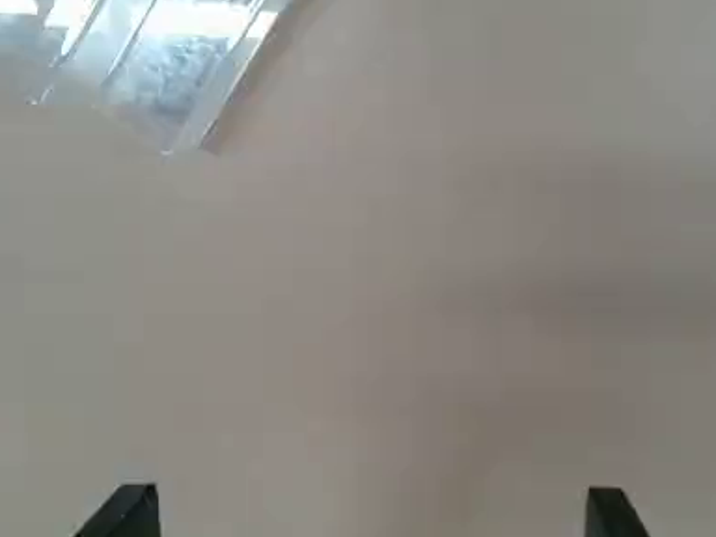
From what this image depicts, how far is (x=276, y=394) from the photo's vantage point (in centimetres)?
66.1

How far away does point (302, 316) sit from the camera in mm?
641

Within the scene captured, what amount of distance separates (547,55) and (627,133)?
93 mm

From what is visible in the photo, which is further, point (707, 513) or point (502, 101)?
point (707, 513)

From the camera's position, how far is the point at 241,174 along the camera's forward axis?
61.4 cm

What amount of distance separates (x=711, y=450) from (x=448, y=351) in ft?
0.865

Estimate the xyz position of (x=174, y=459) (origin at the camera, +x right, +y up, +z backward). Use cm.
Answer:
(-16.9, -17.7, -68.4)

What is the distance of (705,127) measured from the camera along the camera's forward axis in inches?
22.65

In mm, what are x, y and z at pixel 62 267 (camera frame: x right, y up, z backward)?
(-254, 1, -646)

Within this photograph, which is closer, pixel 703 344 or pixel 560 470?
pixel 703 344

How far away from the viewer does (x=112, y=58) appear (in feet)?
1.953

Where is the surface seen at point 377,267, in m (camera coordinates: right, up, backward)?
(0.018, 0.001, -0.625)

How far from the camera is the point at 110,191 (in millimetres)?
626

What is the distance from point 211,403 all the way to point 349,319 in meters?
0.150

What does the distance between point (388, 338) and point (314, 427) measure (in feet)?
0.362

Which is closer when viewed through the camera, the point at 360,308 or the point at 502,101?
the point at 502,101

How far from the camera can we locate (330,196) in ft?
2.011

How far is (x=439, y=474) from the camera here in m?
0.670

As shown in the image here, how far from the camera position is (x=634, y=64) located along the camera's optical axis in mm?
568

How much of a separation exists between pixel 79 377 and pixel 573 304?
445mm

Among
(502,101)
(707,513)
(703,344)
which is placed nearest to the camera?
(502,101)

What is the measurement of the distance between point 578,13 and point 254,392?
0.425 m

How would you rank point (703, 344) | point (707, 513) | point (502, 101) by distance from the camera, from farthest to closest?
point (707, 513) > point (703, 344) > point (502, 101)
